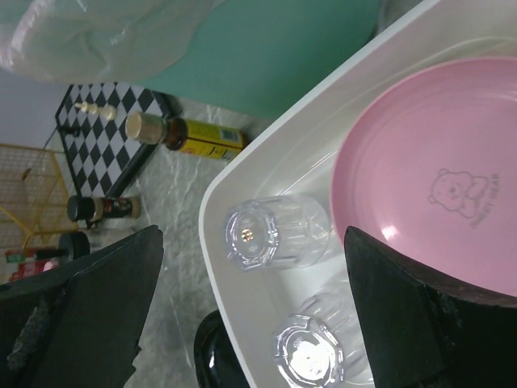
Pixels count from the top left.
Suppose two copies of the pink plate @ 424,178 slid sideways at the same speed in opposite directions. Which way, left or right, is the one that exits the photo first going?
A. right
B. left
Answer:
A.
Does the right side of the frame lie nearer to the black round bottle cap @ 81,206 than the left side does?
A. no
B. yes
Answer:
A.
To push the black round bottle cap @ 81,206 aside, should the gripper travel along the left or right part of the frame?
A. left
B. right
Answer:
A.
